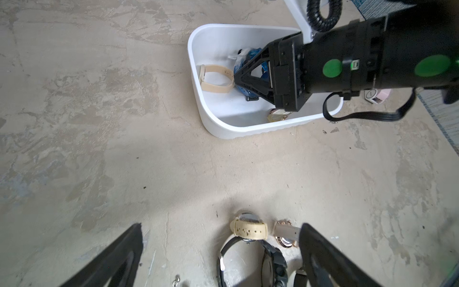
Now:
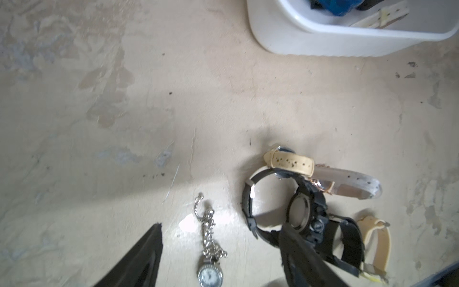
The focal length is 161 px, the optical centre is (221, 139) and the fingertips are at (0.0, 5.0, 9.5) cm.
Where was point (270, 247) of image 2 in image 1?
out of view
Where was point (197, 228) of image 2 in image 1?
out of view
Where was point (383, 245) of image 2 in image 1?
out of view
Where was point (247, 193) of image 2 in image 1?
[218, 266]
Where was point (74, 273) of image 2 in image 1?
out of view
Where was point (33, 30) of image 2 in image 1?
[32, 162]
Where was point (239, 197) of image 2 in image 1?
[215, 271]
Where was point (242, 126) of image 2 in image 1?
[208, 201]
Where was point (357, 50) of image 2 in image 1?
[282, 127]
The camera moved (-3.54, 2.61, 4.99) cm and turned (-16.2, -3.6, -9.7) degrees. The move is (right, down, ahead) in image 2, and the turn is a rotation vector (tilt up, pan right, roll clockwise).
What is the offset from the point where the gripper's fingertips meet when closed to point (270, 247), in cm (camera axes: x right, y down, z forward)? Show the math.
Same point in image 1: out of view, so can't triangulate
Estimated depth ≈ 18.5 cm
Right of the camera ≈ 5.6 cm
Down from the camera ≈ 11.7 cm
Offset = (right, down, depth) − fingertips = (5.6, 11.7, 18.5) − (0.0, 5.0, 9.5) = (5.6, 6.7, 9.0) cm
Between the fingers? no
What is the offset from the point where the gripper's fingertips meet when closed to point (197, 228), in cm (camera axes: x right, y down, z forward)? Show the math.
Same point in image 1: out of view, so can't triangulate
Estimated depth ≈ 16.8 cm
Right of the camera ≈ -2.6 cm
Down from the camera ≈ 8.7 cm
Offset = (right, down, depth) − fingertips = (-2.6, 8.7, 16.8) − (0.0, 5.0, 9.5) = (-2.6, 3.7, 7.3) cm
Between the fingers? no
